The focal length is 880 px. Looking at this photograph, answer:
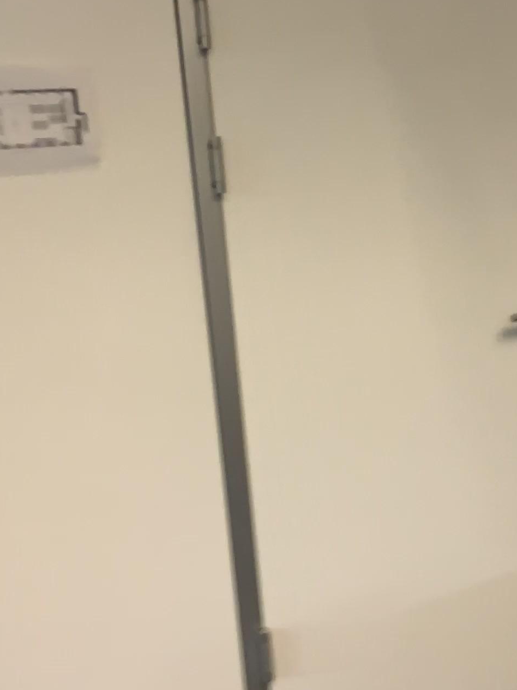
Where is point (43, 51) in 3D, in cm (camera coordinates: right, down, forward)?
(-42, -57, 171)

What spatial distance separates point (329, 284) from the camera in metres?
2.06

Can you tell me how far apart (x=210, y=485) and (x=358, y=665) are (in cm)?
65

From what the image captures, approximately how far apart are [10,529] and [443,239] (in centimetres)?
122

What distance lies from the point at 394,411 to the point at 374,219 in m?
0.48

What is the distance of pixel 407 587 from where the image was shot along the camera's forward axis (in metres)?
2.27

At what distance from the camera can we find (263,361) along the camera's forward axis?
79.1 inches

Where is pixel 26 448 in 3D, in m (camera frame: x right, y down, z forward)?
(-0.47, 0.21, 1.80)

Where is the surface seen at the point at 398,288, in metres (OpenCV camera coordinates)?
(0.34, -0.14, 2.15)

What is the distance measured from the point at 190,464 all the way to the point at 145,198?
59 cm

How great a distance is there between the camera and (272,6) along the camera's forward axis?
6.23 ft

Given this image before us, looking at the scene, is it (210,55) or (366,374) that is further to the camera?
(366,374)

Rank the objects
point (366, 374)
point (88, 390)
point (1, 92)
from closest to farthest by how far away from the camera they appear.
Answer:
point (1, 92)
point (88, 390)
point (366, 374)

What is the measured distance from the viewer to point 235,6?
6.11ft

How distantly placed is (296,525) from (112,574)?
45cm

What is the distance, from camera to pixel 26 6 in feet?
5.54

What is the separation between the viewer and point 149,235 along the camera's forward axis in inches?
73.0

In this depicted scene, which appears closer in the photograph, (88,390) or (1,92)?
(1,92)

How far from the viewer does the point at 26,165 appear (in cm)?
173

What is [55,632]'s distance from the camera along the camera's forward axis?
1.88 metres

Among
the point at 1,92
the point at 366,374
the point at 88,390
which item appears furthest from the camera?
the point at 366,374

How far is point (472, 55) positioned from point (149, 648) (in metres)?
1.59
